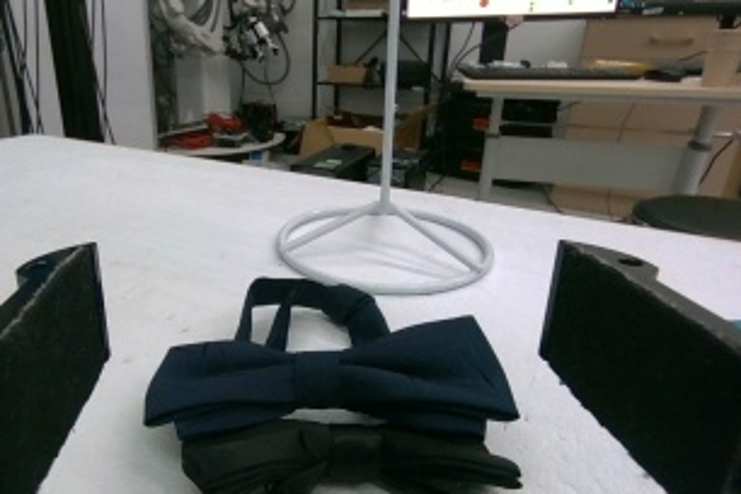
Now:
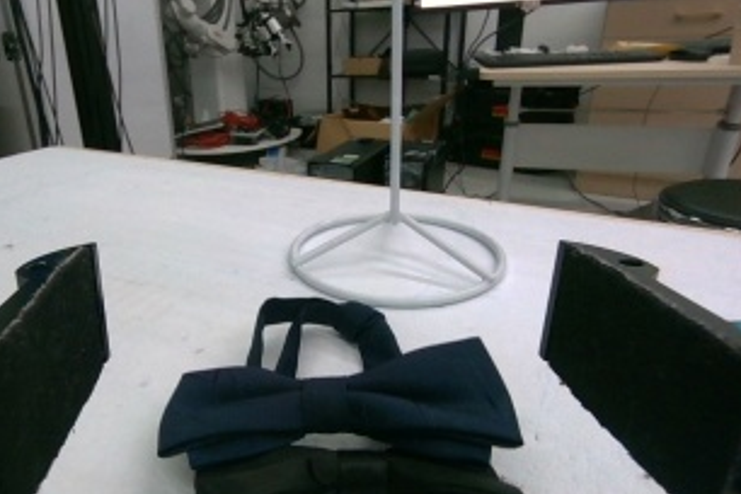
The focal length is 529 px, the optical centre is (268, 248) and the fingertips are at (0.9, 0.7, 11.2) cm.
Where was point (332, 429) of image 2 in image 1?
[323, 404]
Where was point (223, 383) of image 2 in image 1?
[212, 356]
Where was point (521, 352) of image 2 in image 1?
[510, 337]
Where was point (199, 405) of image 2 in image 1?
[187, 376]
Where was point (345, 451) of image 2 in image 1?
[337, 425]
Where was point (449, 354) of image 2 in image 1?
[442, 331]
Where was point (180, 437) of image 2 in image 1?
[167, 406]
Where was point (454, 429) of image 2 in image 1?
[449, 402]
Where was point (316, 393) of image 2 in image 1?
[307, 366]
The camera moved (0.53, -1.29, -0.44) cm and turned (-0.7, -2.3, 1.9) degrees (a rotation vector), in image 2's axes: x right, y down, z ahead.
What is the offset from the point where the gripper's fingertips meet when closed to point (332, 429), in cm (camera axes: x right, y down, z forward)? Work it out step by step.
Same point in image 1: (323, 404)
Lens distortion: small
With the camera's turn undone = (323, 404) rotated by (0.7, 2.3, -1.9) degrees = (349, 396)
Parallax in y = 396 - 429 = -33 px
Pixels from centre = 396 - 248 = 148 px
Depth = (focal length * move down - pixels from centre * move ahead) / parallax = (529 * (-1.29) - 148 * (-0.44)) / (-33) = (-682.41 - (-65.12)) / (-33) = -617.29 / (-33) = 18.7 cm
Right of the camera = (x - centre x) * depth / focal length = (332 - 268) * 18.7 / 529 = 2.3 cm
Down from the camera = (y - centre y) * depth / focal length = (429 - 248) * 18.7 / 529 = 6.4 cm
Offset = (right, down, depth) - fingertips = (2.3, 6.4, 18.7) - (0.9, 0.7, 11.2) = (1.4, 5.7, 7.5) cm
Between the fingers? no
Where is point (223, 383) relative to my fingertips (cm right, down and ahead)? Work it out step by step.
Same point in image 1: (212, 356)
Lens distortion: small
With the camera's turn undone = (212, 356) rotated by (0.7, 2.3, -1.9) degrees = (237, 350)
Parallax in y = 350 - 383 = -33 px
Pixels from centre = 350 - 248 = 102 px
Depth = (focal length * move down - pixels from centre * move ahead) / parallax = (529 * (-1.29) - 102 * (-0.44)) / (-33) = (-682.41 - (-44.88)) / (-33) = -637.53 / (-33) = 19.3 cm
Right of the camera = (x - centre x) * depth / focal length = (223 - 268) * 19.3 / 529 = -1.6 cm
Down from the camera = (y - centre y) * depth / focal length = (383 - 248) * 19.3 / 529 = 4.9 cm
Offset = (right, down, depth) - fingertips = (-1.6, 4.9, 19.3) - (0.9, 0.7, 11.2) = (-2.5, 4.2, 8.1) cm
Between the fingers? no
